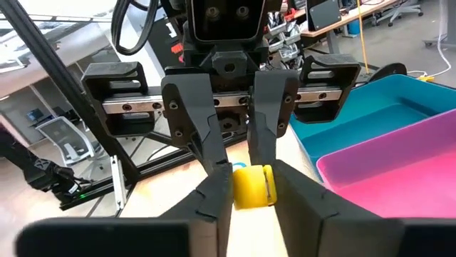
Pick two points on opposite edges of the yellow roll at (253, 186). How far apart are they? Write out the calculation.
Real span ≈ 1.6 cm
Opposite edges: (251, 166), (256, 207)
Apparent span = √((256 − 251)² + (207 − 166)²) = 41 px
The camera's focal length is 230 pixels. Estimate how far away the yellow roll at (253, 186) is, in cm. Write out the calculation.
Depth = focal length × real span ÷ apparent span = 230 × 1.6 ÷ 41 = 9.0 cm
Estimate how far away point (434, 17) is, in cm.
267.0
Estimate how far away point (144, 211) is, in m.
0.489
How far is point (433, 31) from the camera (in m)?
2.405
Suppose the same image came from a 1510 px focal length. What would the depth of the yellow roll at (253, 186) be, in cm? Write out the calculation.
Depth = focal length × real span ÷ apparent span = 1510 × 1.6 ÷ 41 = 58.9 cm
